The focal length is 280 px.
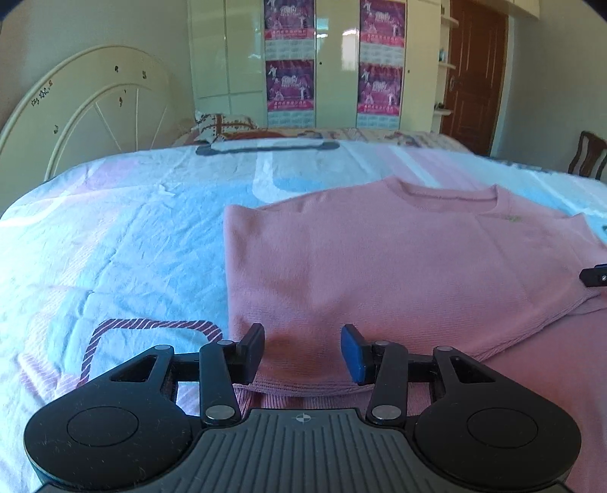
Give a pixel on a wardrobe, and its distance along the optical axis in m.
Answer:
(334, 75), 1.885 m

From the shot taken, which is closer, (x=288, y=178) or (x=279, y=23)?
(x=288, y=178)

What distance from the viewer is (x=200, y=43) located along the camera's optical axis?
158.0 cm

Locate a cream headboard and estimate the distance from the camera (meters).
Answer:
(95, 114), 0.721 meters

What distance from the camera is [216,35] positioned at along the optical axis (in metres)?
1.564

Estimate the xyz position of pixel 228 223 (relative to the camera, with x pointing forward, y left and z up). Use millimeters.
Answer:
(246, 68, 37)

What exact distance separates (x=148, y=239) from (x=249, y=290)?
13.1 centimetres

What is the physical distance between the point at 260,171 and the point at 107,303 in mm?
255

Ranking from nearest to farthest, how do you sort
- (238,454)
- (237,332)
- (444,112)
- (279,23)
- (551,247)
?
(238,454)
(237,332)
(551,247)
(279,23)
(444,112)

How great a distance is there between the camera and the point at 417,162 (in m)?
0.410

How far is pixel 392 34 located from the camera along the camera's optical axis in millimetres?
1663

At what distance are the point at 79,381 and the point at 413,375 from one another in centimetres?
19.3

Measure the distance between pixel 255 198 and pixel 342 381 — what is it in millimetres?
220

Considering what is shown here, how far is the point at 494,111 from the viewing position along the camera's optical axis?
97.73 inches

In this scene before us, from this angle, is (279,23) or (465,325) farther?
(279,23)

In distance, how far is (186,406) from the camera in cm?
13.0

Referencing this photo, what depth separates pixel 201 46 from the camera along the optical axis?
62.81 inches

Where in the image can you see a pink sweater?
(379, 258)

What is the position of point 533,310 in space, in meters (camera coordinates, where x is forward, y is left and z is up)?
(0.171, -0.181, -0.036)

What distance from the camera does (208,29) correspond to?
4.977 ft
